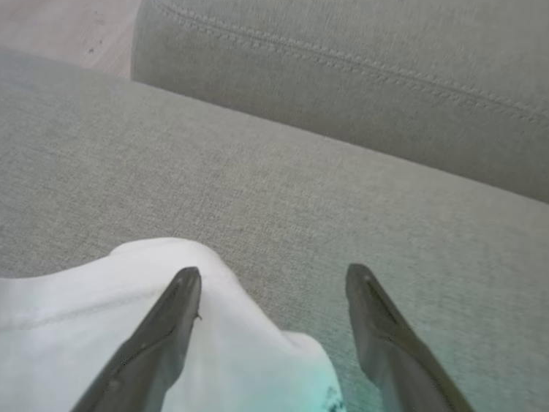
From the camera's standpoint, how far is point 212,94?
31.7cm

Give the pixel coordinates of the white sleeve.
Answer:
(41, 335)

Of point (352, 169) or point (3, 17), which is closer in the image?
point (352, 169)

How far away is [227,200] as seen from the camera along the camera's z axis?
15.7 cm

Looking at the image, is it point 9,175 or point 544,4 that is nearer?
point 9,175

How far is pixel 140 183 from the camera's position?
159mm

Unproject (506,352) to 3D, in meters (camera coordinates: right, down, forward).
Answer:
(0.085, 0.053, 0.126)

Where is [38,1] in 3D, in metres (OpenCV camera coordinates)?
(-0.544, -0.471, 0.858)

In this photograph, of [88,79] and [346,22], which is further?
[346,22]

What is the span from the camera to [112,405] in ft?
0.196

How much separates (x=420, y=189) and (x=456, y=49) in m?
0.155

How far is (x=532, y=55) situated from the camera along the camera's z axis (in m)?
0.269

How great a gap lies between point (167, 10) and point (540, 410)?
348 millimetres

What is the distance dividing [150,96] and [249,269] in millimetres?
119

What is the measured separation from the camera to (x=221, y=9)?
297 millimetres

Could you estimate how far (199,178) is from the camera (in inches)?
6.46

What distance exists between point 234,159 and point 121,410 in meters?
0.130

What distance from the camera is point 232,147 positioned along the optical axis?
180 mm
